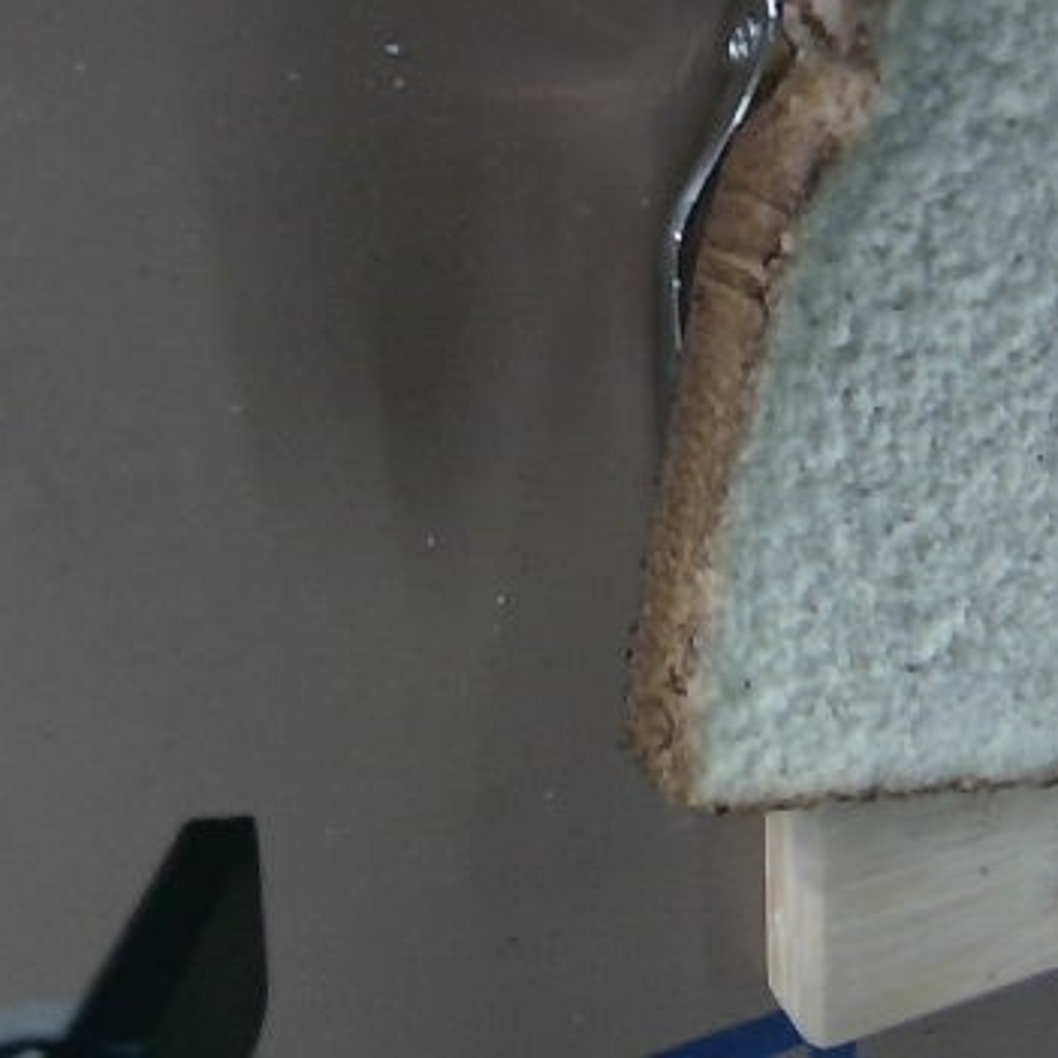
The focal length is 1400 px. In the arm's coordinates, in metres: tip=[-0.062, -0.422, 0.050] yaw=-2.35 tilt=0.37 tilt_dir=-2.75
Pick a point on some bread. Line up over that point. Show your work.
Bread: at (1044, 236)
Spot straight below the gripper: (531, 639)
Offset right in the picture ~ 0.065 m
Offset up in the picture ~ 0.061 m
Picture right, in the arm's axes = (cos(yaw), sin(yaw)) = (cos(-2.35), sin(-2.35)) = (-0.703, -0.711)
Picture up, in the arm's axes = (-sin(yaw), cos(yaw)) = (0.711, -0.703)
Move = offset right * picture right + offset up * picture up = 0.065 * (-0.703, -0.711) + 0.061 * (0.711, -0.703) = (-0.002, -0.089) m
New position = tip + move = (-0.062, -0.422) + (-0.002, -0.089) = (-0.064, -0.511) m
Length of the move = sqrt((-0.002)**2 + (-0.089)**2) = 0.089 m
Already lined up (within 0.02 m)? 0.089 >= 0.02, so no
